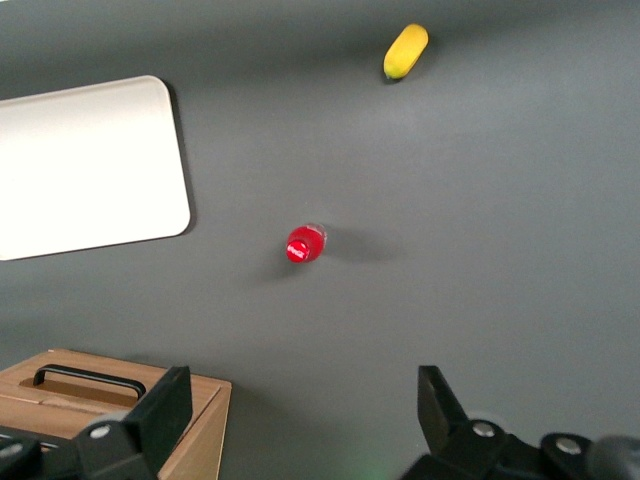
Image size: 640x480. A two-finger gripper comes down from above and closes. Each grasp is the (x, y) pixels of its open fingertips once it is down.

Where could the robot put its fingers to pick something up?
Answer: [[387, 43], [420, 66]]

